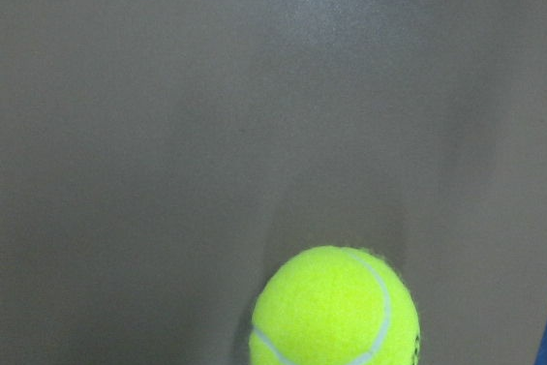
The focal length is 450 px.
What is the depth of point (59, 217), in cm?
20.2
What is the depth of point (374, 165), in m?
0.22
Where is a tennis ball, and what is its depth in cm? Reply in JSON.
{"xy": [334, 310], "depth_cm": 15.5}
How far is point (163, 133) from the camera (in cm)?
21.0
